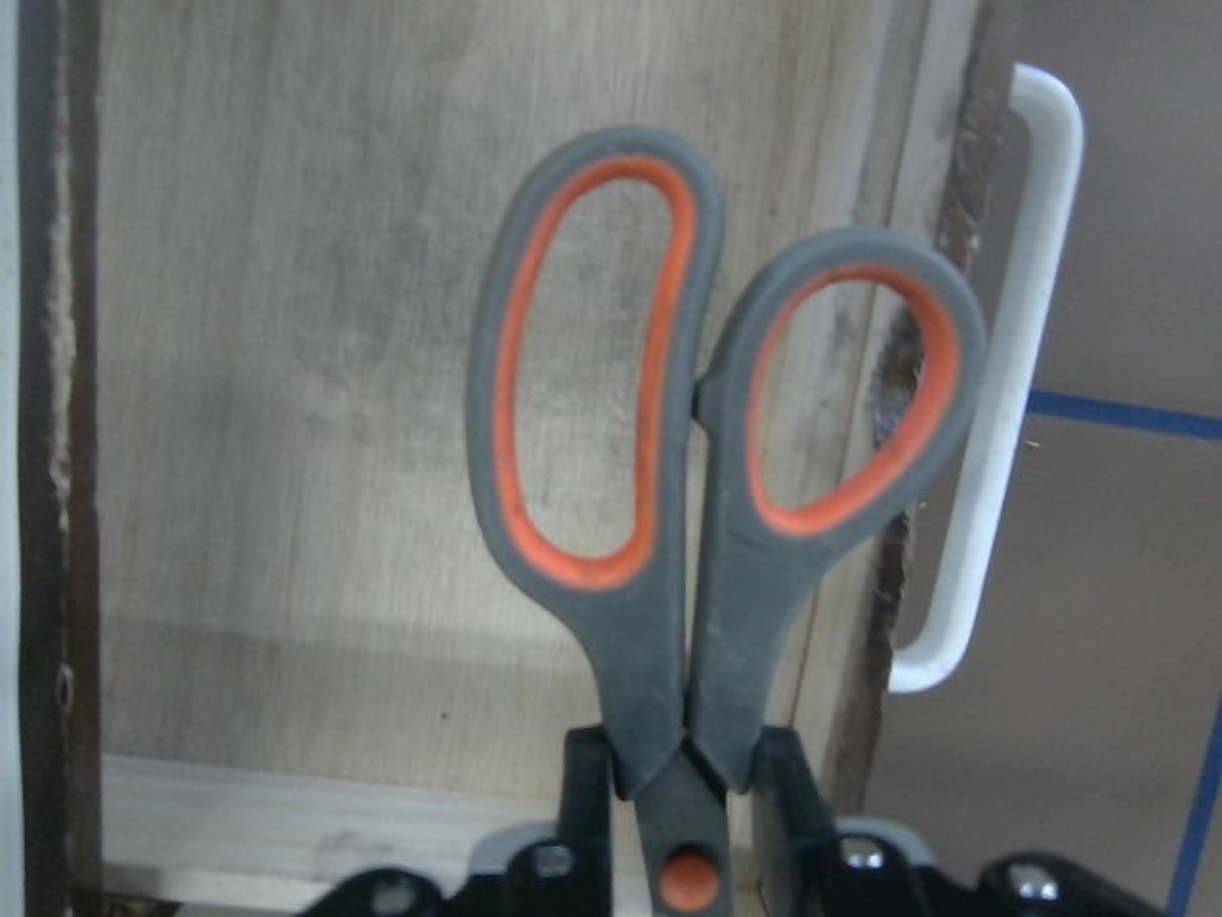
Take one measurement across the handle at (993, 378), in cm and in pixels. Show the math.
True size ≈ 16.2 cm
Endpoints: (929, 687), (1056, 81)
Apparent size = √((1056 - 929)² + (687 - 81)²) = 619 px
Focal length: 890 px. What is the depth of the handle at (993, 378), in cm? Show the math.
Distance = focal length × true size / apparent size = 890 × 16.2 / 619 = 23.3 cm
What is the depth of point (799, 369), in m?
0.248
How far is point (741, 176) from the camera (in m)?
0.255
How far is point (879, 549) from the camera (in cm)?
20.8
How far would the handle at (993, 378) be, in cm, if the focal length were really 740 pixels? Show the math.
Distance = focal length × true size / apparent size = 740 × 16.2 / 619 = 19.4 cm
